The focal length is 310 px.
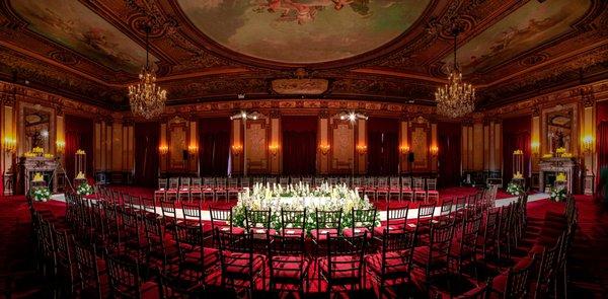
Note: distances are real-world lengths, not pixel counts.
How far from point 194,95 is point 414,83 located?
35.0 ft

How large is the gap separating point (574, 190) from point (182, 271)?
14.0 meters

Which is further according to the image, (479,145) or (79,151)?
(479,145)

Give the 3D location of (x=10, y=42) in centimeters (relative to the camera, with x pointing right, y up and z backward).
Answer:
(-874, 320, -910)

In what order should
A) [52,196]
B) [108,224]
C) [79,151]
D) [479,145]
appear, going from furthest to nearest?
[479,145]
[79,151]
[52,196]
[108,224]

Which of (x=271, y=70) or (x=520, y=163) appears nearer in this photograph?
(x=271, y=70)

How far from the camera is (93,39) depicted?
29.7 ft

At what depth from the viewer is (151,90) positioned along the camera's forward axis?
345 inches

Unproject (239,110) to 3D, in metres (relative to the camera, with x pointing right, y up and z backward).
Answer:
(-3.30, 1.97, -15.66)

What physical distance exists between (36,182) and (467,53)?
597 inches

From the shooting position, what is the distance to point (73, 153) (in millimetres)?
14609

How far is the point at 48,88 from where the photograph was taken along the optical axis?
41.1 ft

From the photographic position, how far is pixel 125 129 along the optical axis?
55.9 ft

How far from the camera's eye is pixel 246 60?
1082 cm

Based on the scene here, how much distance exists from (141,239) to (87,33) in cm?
676

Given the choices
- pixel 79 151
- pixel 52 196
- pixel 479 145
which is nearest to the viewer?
pixel 52 196

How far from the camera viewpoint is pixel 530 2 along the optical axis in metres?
7.04

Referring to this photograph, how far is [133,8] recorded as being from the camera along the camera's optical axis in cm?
726

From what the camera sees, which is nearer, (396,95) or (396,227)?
(396,227)

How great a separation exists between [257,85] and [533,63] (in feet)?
36.0

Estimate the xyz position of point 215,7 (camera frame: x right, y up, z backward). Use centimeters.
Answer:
(-210, 336, -725)

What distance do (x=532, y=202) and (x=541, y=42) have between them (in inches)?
197

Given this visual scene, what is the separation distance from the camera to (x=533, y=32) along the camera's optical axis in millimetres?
8664
